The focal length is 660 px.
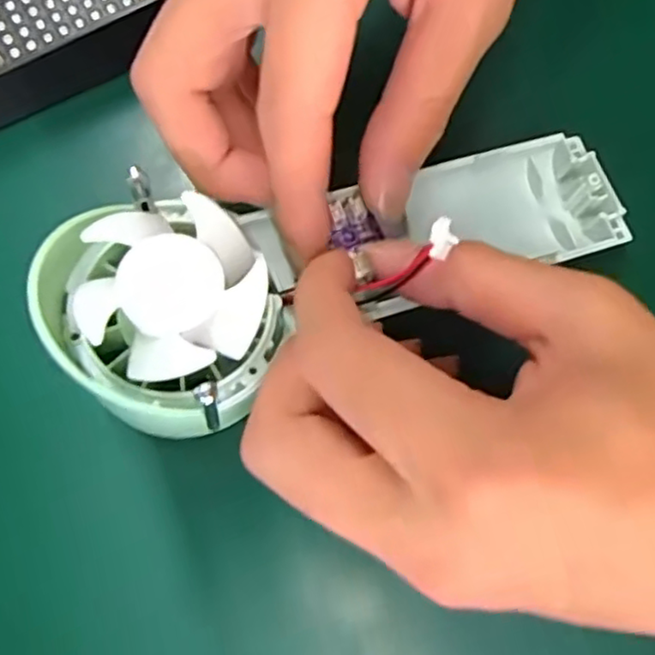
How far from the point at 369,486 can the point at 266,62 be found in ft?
0.338

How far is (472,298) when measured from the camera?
0.541 feet

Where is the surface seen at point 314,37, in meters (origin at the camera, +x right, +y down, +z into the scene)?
(-0.003, -0.068, 0.153)

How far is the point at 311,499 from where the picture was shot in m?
0.149

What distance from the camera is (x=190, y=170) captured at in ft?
0.579

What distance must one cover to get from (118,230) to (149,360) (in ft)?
0.116

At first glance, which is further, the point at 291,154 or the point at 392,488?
the point at 291,154

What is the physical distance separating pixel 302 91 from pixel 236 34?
25mm

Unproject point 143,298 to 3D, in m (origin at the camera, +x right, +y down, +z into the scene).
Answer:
(-0.046, -0.007, 0.165)

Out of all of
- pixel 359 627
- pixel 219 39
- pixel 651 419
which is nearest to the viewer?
pixel 651 419

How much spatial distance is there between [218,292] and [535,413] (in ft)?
0.270

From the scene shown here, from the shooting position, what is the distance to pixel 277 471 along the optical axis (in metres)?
0.153

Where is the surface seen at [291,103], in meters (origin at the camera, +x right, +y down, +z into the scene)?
(-0.009, -0.055, 0.160)

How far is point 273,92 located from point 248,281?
47 mm

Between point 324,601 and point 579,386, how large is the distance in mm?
111

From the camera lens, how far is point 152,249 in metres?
0.169

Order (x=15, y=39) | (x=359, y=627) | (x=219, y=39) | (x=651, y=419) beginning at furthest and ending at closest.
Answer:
(x=15, y=39)
(x=359, y=627)
(x=219, y=39)
(x=651, y=419)

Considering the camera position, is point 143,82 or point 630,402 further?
point 143,82

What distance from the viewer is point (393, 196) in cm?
18.2

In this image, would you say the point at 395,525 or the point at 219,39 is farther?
the point at 219,39

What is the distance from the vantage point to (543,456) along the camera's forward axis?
0.125m

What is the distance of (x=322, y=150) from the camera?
0.167 m

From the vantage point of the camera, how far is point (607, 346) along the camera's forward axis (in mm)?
148
